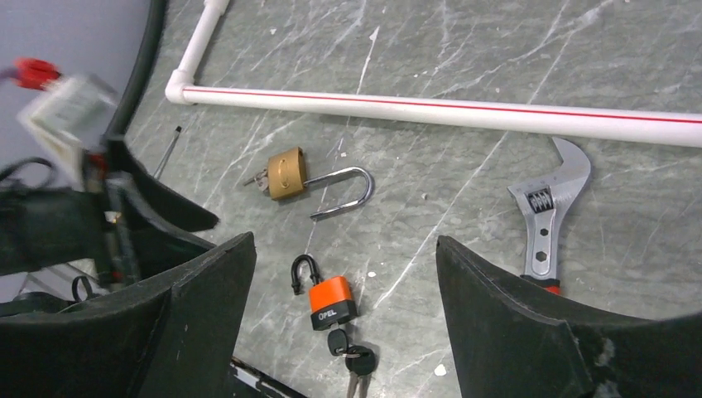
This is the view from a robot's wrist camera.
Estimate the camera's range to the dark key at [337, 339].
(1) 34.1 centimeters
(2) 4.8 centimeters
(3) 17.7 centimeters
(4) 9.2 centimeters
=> (1) 34.1 centimeters
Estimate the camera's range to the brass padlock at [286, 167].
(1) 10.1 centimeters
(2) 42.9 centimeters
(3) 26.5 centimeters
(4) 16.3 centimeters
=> (2) 42.9 centimeters
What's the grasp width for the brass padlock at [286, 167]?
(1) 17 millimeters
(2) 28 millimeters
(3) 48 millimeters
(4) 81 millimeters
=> (3) 48 millimeters
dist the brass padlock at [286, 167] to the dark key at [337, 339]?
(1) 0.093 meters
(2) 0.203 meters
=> (2) 0.203 meters
